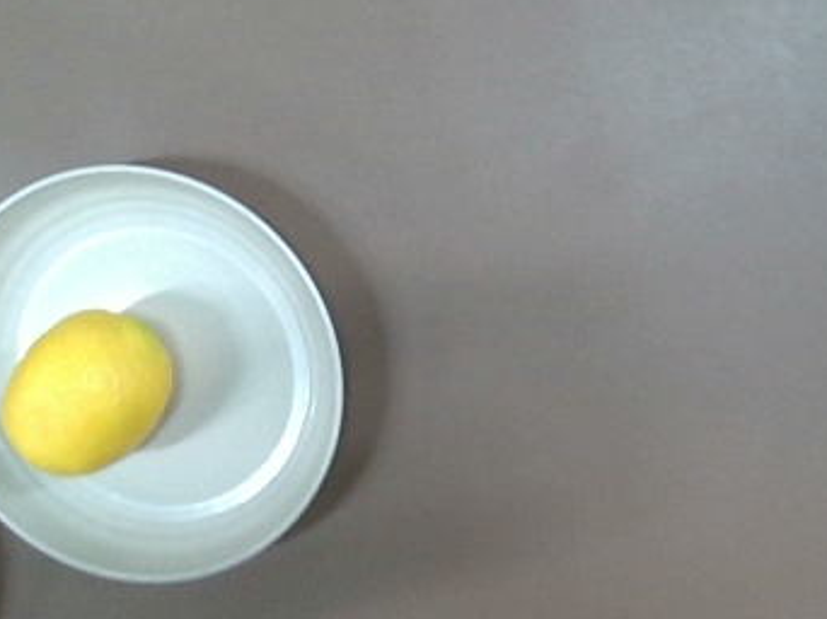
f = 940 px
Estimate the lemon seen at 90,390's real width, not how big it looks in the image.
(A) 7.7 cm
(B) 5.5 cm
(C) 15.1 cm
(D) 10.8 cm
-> (A) 7.7 cm
